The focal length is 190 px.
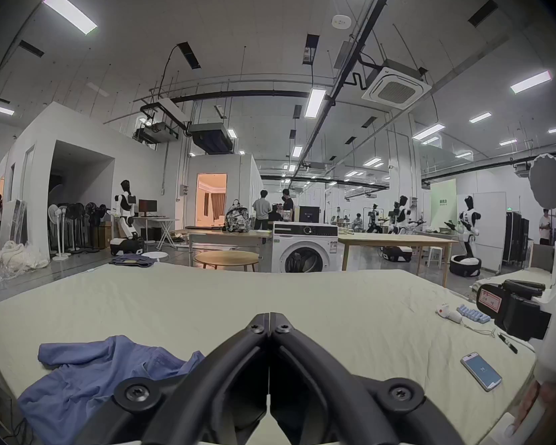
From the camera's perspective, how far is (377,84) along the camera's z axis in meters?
2.519

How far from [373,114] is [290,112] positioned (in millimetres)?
3372

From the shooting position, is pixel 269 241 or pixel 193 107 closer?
pixel 269 241

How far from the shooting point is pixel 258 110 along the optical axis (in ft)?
22.533

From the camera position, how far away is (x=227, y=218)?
1.905 meters

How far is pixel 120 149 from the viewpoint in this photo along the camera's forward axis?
3.735 m

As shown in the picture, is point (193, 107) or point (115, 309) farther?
point (193, 107)

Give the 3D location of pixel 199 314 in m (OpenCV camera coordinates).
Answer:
(-0.266, 0.312, 0.563)

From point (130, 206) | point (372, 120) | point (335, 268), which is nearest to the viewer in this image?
point (335, 268)

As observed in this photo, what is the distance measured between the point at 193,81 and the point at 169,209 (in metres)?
4.293

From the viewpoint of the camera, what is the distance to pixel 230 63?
4.091m

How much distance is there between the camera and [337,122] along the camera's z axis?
751.2cm

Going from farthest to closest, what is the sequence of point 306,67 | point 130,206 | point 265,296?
1. point 306,67
2. point 130,206
3. point 265,296

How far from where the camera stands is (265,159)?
29.674ft

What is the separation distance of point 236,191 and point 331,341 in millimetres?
6447

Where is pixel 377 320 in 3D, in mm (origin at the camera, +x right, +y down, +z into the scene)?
(360, 341, 561)

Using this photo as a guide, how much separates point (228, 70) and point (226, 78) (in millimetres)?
311

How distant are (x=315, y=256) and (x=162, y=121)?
613.0 cm

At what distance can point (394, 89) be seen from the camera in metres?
2.480

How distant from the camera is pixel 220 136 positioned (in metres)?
5.256

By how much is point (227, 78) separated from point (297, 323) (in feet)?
20.923

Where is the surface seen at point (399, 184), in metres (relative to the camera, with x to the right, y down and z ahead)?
(4.351, -1.382, 5.917)

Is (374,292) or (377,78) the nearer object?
(374,292)
